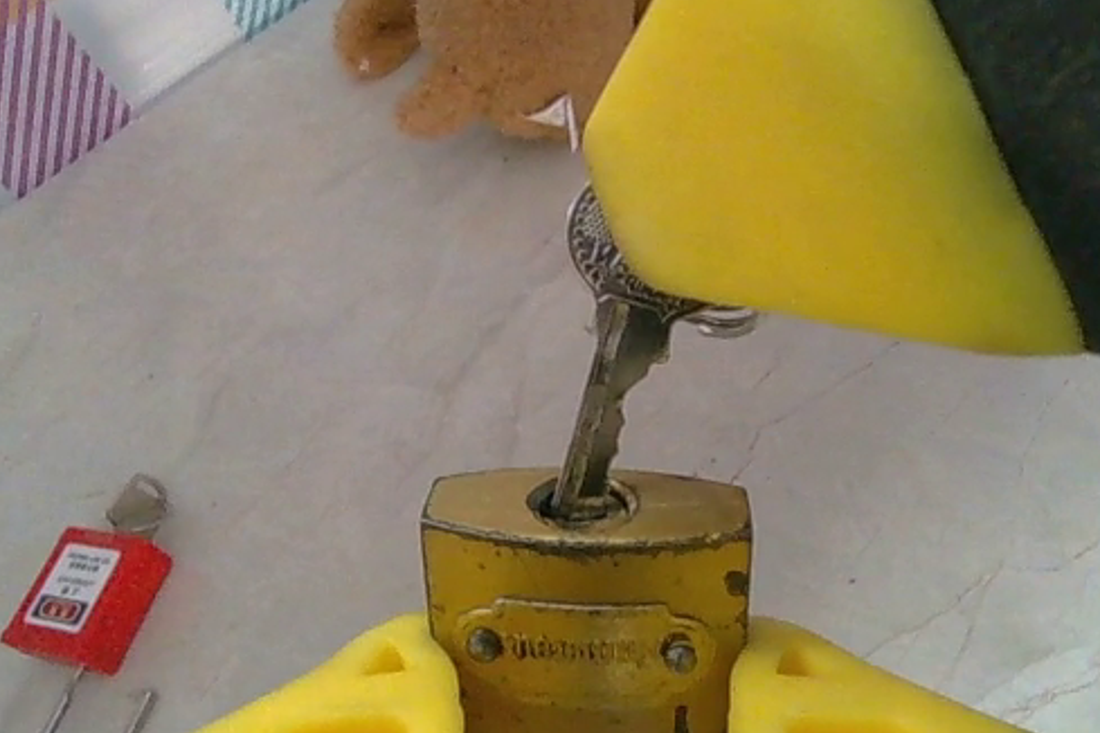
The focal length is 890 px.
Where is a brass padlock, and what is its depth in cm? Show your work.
Position in the image: (594, 639)
Edge pixels: (430, 616), (745, 616)
Apparent span = 745 - 430 = 315 px
Real span ≈ 3.0 cm
Depth = focal length × real span / apparent span = 890 × 3.0 / 315 = 8.5 cm
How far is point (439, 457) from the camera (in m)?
0.33
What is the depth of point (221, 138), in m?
0.51
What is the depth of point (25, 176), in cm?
53.6
